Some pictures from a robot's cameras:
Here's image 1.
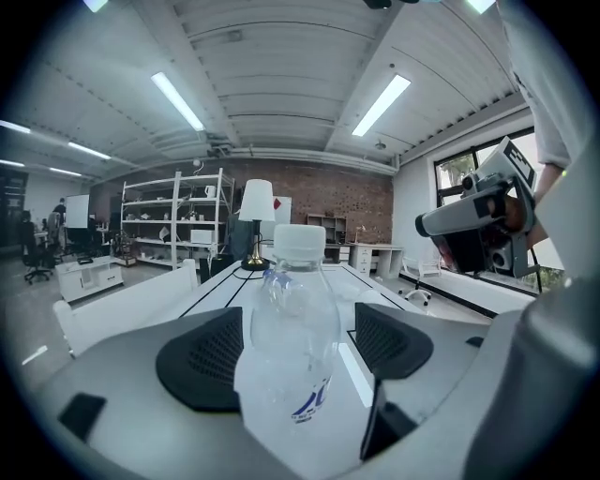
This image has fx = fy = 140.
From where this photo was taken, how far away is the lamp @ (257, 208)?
0.54 meters
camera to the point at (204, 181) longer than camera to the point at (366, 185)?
Nope
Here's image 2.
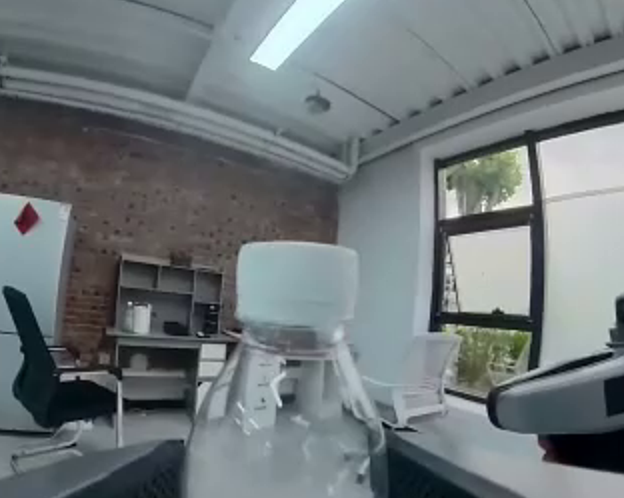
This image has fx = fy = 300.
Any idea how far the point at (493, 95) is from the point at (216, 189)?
2.47 meters
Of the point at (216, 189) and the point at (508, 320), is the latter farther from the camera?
Nope
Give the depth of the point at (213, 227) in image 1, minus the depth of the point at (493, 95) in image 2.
0.66 meters
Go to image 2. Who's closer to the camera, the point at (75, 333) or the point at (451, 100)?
The point at (75, 333)
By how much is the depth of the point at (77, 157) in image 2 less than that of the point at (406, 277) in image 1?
0.62 meters
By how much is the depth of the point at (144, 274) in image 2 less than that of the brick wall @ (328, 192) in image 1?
0.84 meters
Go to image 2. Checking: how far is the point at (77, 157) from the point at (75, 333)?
1.47 meters
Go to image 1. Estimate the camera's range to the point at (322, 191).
3.09 meters
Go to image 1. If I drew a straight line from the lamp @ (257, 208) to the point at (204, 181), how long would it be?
2.74 meters
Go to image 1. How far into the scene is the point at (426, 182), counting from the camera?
2.19 meters
